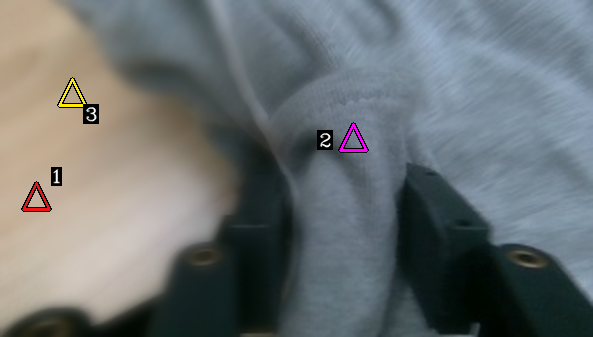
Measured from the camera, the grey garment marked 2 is 8.8 cm away.
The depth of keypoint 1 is 13.1 cm.
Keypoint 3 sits 14.7 cm from the camera.
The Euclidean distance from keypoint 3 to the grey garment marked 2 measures 11.6 cm.
